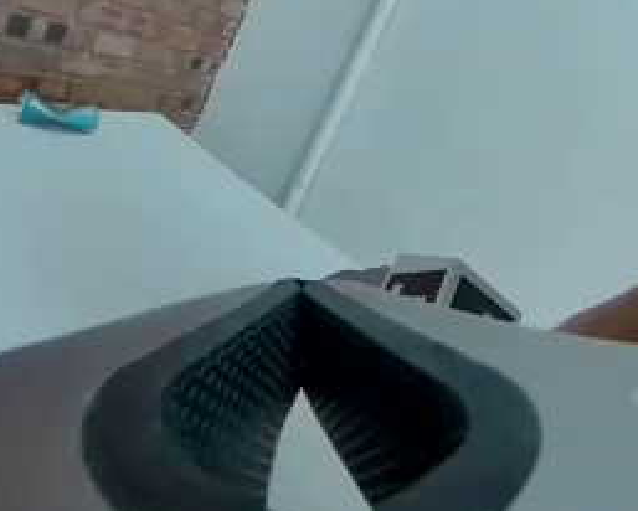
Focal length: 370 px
Q1. If you stretched a string from the spot at pixel <614, 65> straight to the spot at pixel <492, 127>, how long would it be?
A1. roughly 29.1 centimeters

Q2. which one closer to camera, the spot at pixel <614, 65> or the spot at pixel <224, 147>?
A2. the spot at pixel <614, 65>

Q3. The spot at pixel <510, 256> is how far from the camera?
A3. roughly 80.7 centimeters

Q4. Give me the depth of the spot at pixel <492, 127>.
A4. roughly 73.4 centimeters

Q5. please estimate depth for the spot at pixel <286, 224>
A5. roughly 72.5 centimeters

Q6. Range to the spot at pixel <189, 6>?
A6. roughly 73.5 centimeters

Q7. Camera distance of the spot at pixel <179, 26>?
A7. roughly 75.6 centimeters

